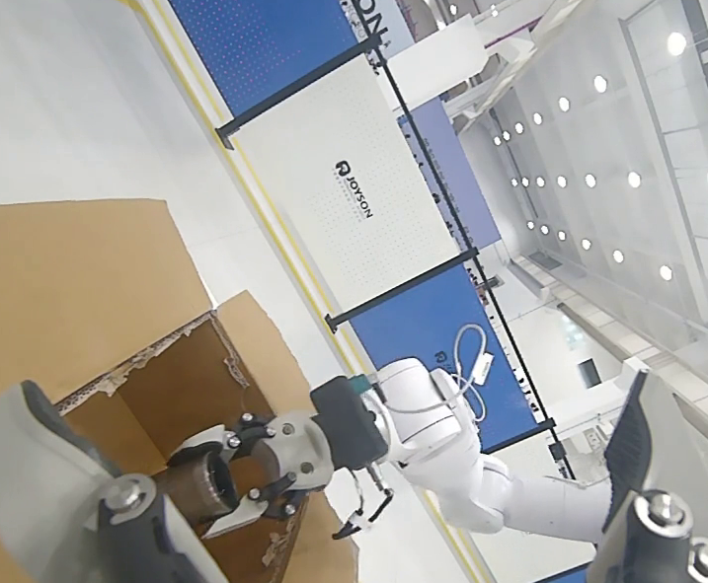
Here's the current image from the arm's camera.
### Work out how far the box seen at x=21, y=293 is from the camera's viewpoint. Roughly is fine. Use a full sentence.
From where the picture was taken, the box seen at x=21, y=293 is about 12 in away.

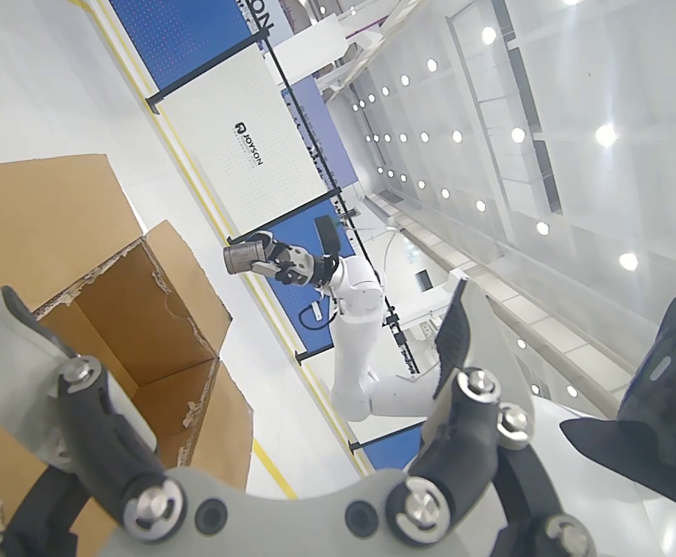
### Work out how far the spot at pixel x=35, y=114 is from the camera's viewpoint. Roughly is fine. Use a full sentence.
From where the picture was taken, the spot at pixel x=35, y=114 is about 54 in away.

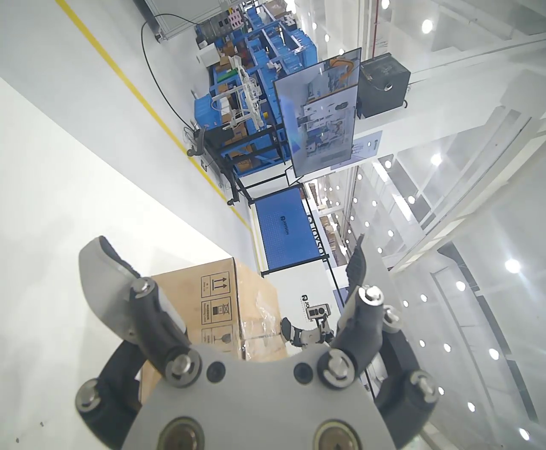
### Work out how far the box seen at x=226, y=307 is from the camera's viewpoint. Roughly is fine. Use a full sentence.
From where the picture was taken, the box seen at x=226, y=307 is about 12 in away.

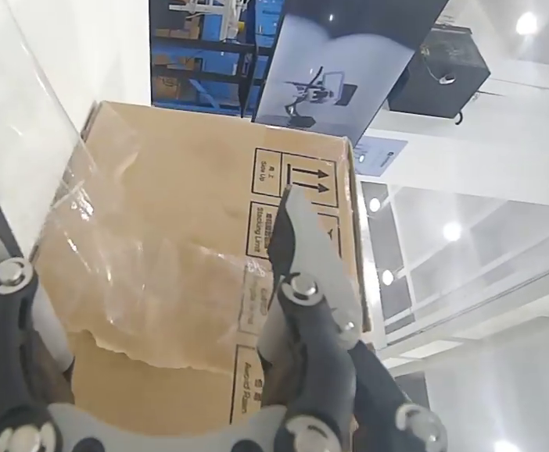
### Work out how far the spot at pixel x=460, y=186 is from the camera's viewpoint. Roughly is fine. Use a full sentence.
From where the picture was taken, the spot at pixel x=460, y=186 is about 169 in away.

